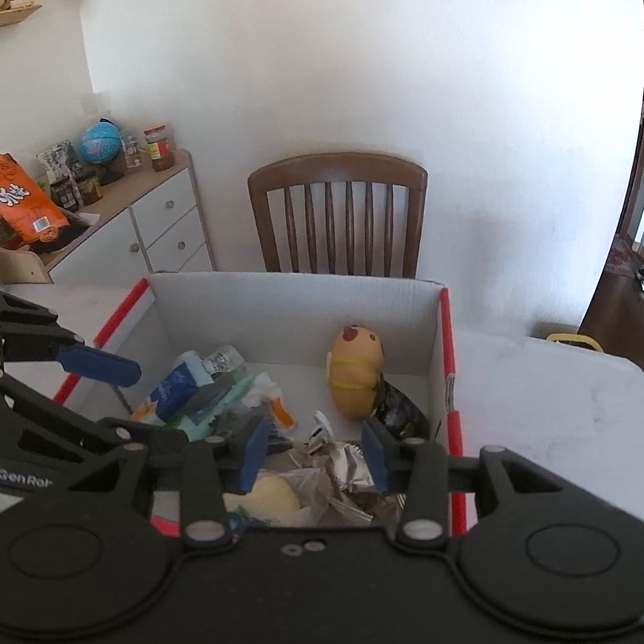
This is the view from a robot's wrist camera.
(1) If the image were flipped vertically, which would be further left, the blue packet at pixel column 176, row 389 or the yellow plush toy?
Solution: The blue packet
(2) A curtain is raised over the photo from its bottom edge. Which of the yellow plush toy or the bagged bun gets covered first?
Solution: The bagged bun
(3) Which of the bagged bun or the yellow plush toy leaves more empty space between itself and the top of the image?
Solution: The bagged bun
(4) If a robot asked for the item further left, in the camera's view, chose wrongly, which did it take, the blue packet at pixel column 176, row 389 or the yellow plush toy?
Solution: The yellow plush toy
(5) If the gripper is at the image centre, which way, left or right, must it move in the image to get away from the white sideboard at pixel column 141, row 233?
Solution: Right
(6) Would tapping the white sideboard at pixel column 141, row 233 from the right move it closer to the middle of the image?
Solution: No
